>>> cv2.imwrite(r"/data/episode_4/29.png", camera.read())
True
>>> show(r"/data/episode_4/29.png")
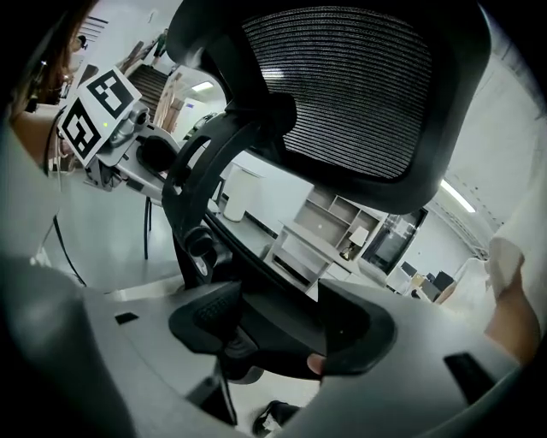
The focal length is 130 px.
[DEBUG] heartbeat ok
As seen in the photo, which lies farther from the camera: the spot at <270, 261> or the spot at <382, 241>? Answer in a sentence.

The farther one is the spot at <382, 241>.

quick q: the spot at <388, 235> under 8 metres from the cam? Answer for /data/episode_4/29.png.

yes

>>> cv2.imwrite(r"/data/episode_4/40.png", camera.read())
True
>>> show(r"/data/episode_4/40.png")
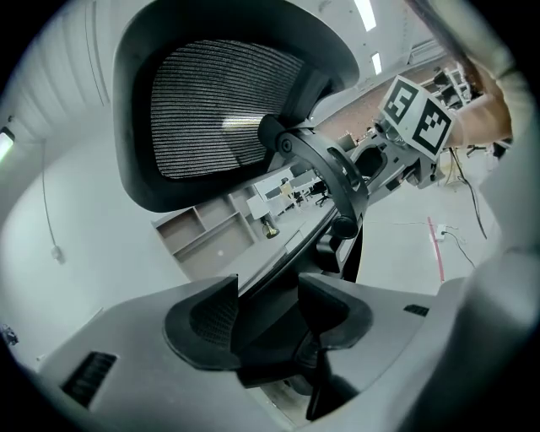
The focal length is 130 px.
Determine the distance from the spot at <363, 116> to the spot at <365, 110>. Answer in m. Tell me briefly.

Close to 0.24 metres.

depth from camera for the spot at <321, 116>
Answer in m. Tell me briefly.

Depth: 4.18 metres.

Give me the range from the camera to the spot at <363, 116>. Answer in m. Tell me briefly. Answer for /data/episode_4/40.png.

Estimated at 3.33 metres.

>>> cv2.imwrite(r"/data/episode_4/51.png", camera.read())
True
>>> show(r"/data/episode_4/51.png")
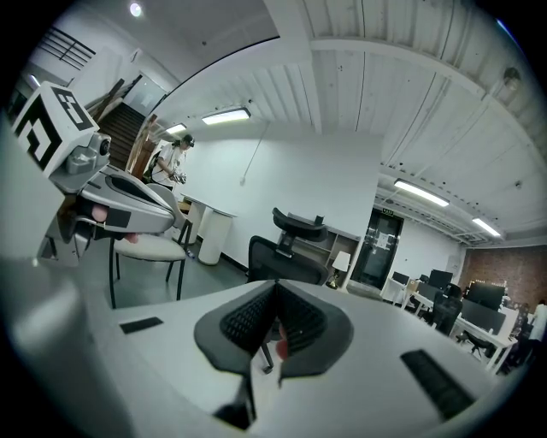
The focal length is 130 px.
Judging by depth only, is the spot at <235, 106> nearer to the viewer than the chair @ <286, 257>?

no

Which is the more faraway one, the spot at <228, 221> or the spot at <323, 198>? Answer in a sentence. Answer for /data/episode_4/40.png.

The spot at <323, 198> sits farther back.

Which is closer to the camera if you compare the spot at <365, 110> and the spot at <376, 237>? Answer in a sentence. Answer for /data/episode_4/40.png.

Pretty sure it's the spot at <376, 237>.

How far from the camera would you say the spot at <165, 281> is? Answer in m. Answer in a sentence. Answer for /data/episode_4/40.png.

I'd say 0.71 metres.

